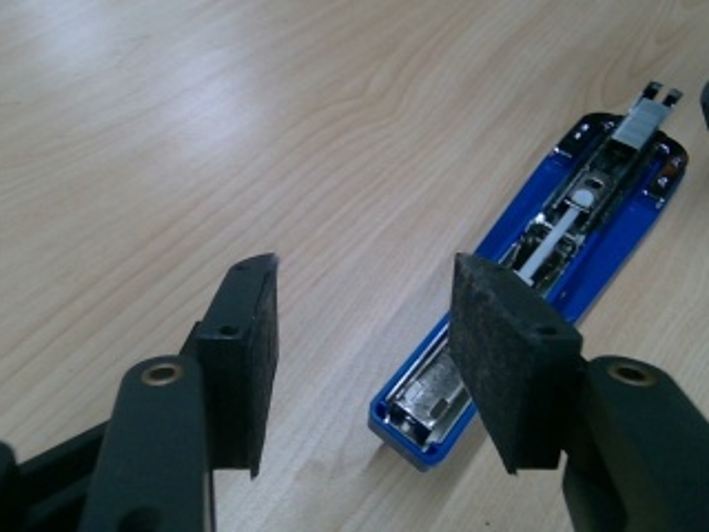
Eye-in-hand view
[request] At what distance from the camera does the stapler at (555, 256) appear? In millimetres, please. Roughly is fine. Number only.
[reply] 184
[request] Is the spot at (530, 65) farther from the camera than the spot at (220, 142), or is it the other way around?
[reply] spot at (530, 65)
[request] Depth to the spot at (249, 165), please. In millimetres, please. Roughly is fine. Number only.
[reply] 251
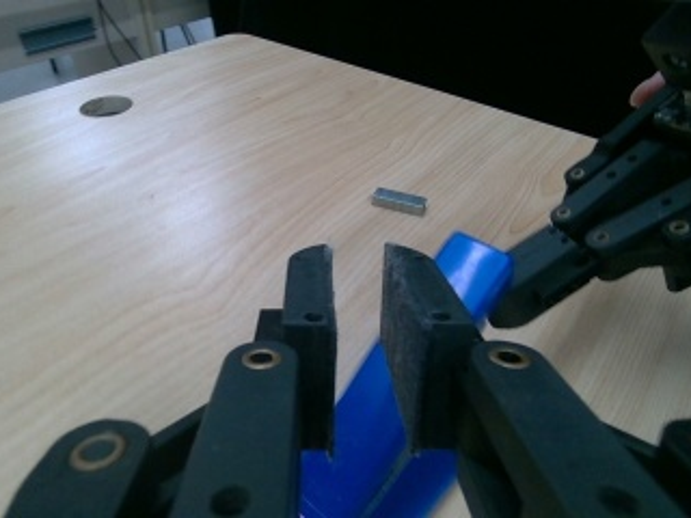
[request] At what distance from the camera does the small grey metal strip at (400, 199) appear? In millimetres, please. Roughly is fine. Number only.
[reply] 329
[request] Is the spot at (156, 316) farther from the camera than the spot at (374, 452), or is it the other way around?
[reply] spot at (156, 316)
[request] Depth to the spot at (413, 406), please. In millimetres, please. Roughly is fine. Number only.
[reply] 82
